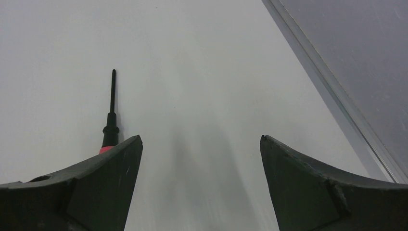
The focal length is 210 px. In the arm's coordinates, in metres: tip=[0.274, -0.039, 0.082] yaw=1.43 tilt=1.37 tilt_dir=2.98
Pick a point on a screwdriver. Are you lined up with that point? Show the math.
Screwdriver: at (111, 115)
Where the gripper would land if lowered vertically: (197, 165)
Error right in the picture ≈ -0.094 m
Error up in the picture ≈ 0.050 m
Picture right, in the arm's axes = (cos(yaw), sin(yaw)) = (cos(1.43), sin(1.43)) = (0.140, 0.990)
Picture up, in the arm's axes = (-sin(yaw), cos(yaw)) = (-0.990, 0.140)
Move = error right × picture right + error up × picture up = -0.094 × (0.140, 0.990) + 0.050 × (-0.990, 0.140) = (-0.063, -0.086) m
Goal = tip + move = (0.274, -0.039) + (-0.063, -0.086) = (0.211, -0.125) m
Length of the move = √((-0.063)² + (-0.086)²) = 0.107 m
Lined up (within 0.02 m)? 0.107 ≥ 0.02, so no
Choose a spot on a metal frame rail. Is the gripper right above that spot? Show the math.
Metal frame rail: at (332, 91)
Where the gripper would land if lowered vertically: (197, 165)
Error right in the picture ≈ 0.188 m
Error up in the picture ≈ 0.110 m
Picture right, in the arm's axes = (cos(yaw), sin(yaw)) = (cos(1.43), sin(1.43)) = (0.140, 0.990)
Picture up, in the arm's axes = (-sin(yaw), cos(yaw)) = (-0.990, 0.140)
Move = error right × picture right + error up × picture up = 0.188 × (0.140, 0.990) + 0.110 × (-0.990, 0.140) = (-0.083, 0.202) m
Goal = tip + move = (0.274, -0.039) + (-0.083, 0.202) = (0.191, 0.163) m
Length of the move = √((-0.083)² + 0.202²) = 0.218 m
Lined up (within 0.02 m)? 0.218 ≥ 0.02, so no
